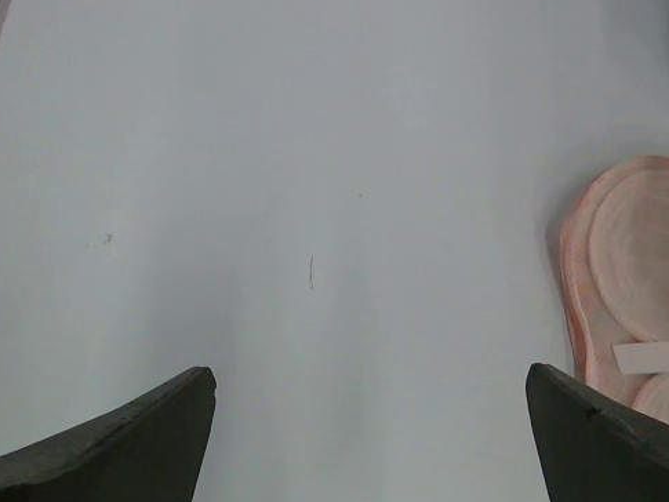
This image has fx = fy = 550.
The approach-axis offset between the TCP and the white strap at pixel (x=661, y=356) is 14 centimeters.
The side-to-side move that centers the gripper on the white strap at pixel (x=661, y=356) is 21 centimeters right.
